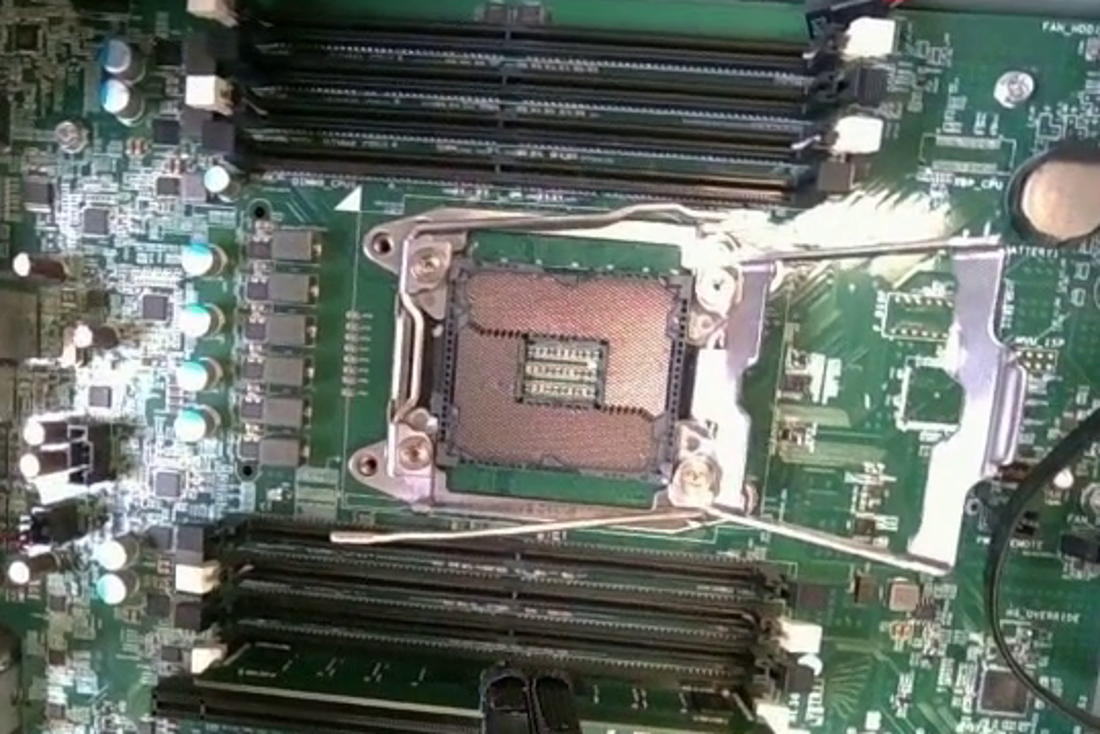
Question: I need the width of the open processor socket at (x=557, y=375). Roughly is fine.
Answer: 8 centimeters

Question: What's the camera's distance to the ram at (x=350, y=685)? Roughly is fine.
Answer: 19 centimeters

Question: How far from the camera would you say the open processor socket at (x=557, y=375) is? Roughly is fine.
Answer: 20 centimeters

